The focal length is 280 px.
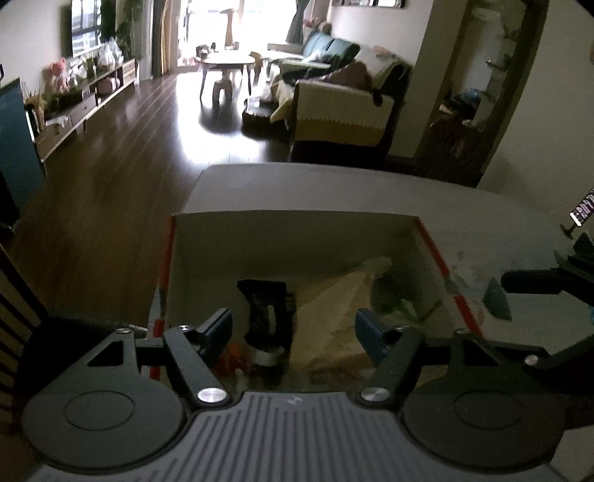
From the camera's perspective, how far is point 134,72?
2.771 m

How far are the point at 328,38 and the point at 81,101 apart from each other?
2909 millimetres

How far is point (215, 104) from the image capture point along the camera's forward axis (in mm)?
2696

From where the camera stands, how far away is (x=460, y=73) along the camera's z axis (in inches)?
134.38

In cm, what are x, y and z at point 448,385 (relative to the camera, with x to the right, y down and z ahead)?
(3.9, 3.5, 5.7)

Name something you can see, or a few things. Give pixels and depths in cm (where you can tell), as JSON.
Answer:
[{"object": "grey table", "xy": [334, 185], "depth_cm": 51.7}, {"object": "tan packet", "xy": [334, 315], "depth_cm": 25.2}, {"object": "open cardboard box", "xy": [297, 237], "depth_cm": 30.8}, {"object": "crumpled clear bag", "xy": [401, 297]}, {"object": "sofa", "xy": [342, 115], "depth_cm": 174.4}]

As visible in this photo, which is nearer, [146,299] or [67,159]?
[146,299]

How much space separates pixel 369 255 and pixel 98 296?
4.141ft

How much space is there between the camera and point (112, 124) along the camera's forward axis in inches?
84.29

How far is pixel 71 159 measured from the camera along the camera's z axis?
5.477ft

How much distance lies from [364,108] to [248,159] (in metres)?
0.927

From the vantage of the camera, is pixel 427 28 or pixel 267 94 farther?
pixel 267 94

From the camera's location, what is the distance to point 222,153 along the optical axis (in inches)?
79.17

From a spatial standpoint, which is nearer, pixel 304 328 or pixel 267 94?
pixel 304 328

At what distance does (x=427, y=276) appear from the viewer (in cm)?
29.5

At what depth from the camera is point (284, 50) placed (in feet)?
11.824

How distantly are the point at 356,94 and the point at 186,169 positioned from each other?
1.272m

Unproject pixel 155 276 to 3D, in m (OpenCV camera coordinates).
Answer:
(-0.664, 0.133, 1.206)
